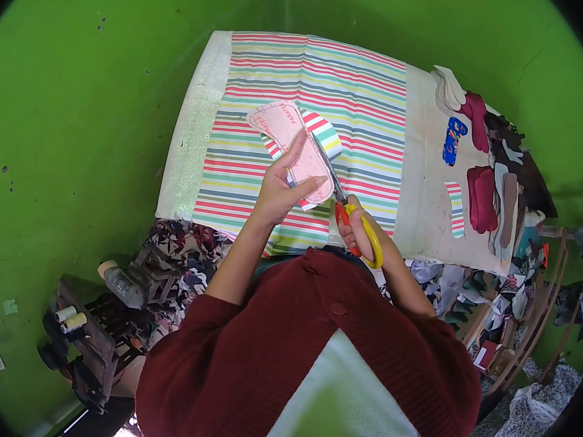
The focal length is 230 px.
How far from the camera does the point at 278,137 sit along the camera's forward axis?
30.6 centimetres

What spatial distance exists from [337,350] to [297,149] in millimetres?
249

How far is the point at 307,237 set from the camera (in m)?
0.514

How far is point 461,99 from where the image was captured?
19.09 inches

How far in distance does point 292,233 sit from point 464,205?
52.1 centimetres

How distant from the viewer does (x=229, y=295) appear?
0.321 m

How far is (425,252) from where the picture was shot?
517 millimetres

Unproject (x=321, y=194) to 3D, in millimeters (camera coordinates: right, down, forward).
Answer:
(42, -33, 312)

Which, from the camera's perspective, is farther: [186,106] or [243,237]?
[186,106]

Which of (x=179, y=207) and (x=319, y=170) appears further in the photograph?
(x=179, y=207)

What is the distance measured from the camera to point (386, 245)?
30.6 centimetres

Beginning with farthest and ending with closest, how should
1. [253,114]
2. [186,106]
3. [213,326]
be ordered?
[186,106] → [253,114] → [213,326]

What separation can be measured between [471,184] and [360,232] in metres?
0.528

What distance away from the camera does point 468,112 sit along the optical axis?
1.634ft

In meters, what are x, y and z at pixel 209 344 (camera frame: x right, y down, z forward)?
(-0.086, 0.135, 0.201)

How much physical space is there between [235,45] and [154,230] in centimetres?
115.9

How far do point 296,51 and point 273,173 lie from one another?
1.493 ft

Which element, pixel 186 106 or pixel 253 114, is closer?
pixel 253 114

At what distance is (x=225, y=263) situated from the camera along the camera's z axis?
12.84 inches

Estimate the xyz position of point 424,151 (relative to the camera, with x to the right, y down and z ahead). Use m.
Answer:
(0.371, -0.184, 0.524)

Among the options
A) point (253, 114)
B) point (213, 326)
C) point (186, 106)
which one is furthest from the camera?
point (186, 106)

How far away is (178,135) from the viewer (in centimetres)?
50.2

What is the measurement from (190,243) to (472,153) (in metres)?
1.359
